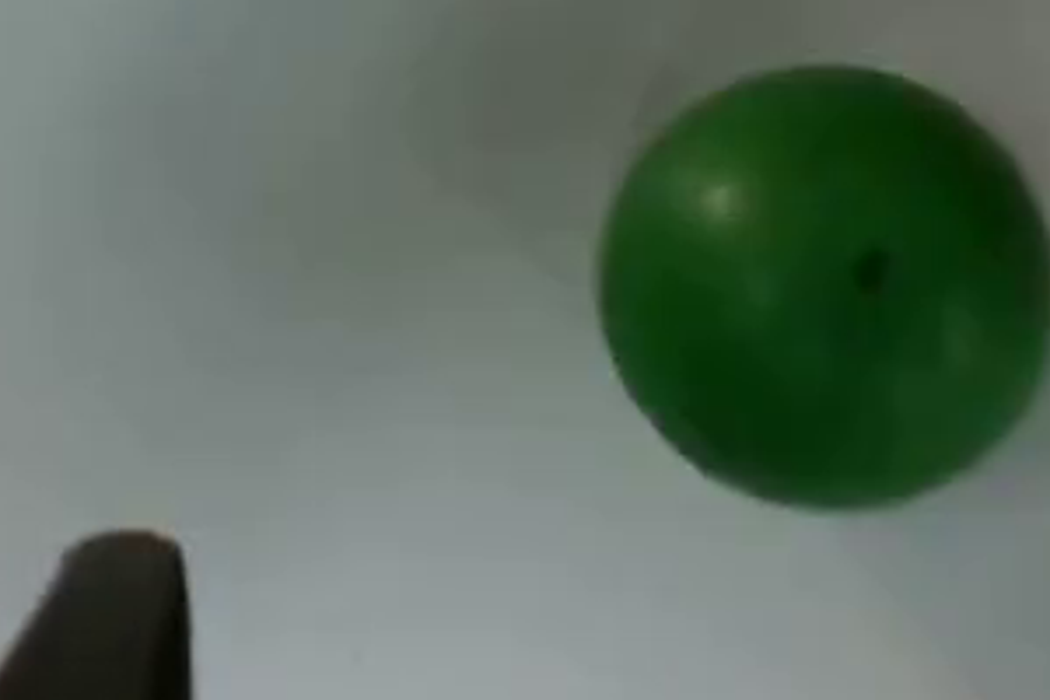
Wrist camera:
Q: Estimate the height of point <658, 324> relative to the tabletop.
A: Roughly 2.9 centimeters.
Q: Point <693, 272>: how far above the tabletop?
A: Roughly 3.2 centimeters.
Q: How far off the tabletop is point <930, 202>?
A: Roughly 3.7 centimeters.
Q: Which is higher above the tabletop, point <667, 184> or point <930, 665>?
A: Point <667, 184>.
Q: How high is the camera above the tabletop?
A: Roughly 23.6 centimeters.
